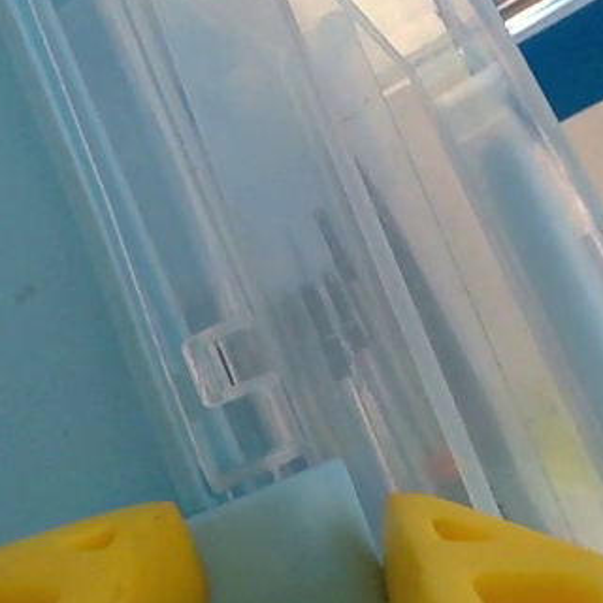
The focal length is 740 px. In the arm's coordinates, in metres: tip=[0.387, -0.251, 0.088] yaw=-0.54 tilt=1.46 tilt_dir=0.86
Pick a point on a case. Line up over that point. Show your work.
Case: at (285, 581)
Spot straight below the gripper: (269, 534)
Offset right in the image ≈ 0.001 m
Offset up in the image ≈ -0.006 m
Image right, in the arm's axes = (cos(yaw), sin(yaw)) = (cos(-0.54), sin(-0.54)) = (0.858, -0.514)
Image up, in the arm's axes = (-sin(yaw), cos(yaw)) = (0.514, 0.858)
Move = offset right × image right + offset up × image up = 0.001 × (0.858, -0.514) + (-0.006) × (0.514, 0.858) = (-0.002, -0.006) m
Goal = tip + move = (0.387, -0.251) + (-0.002, -0.006) = (0.385, -0.257) m
Length of the move = √((-0.002)² + (-0.006)²) = 0.006 m
Lined up to begin with (within 0.02 m)? 0.006 < 0.02, so yes
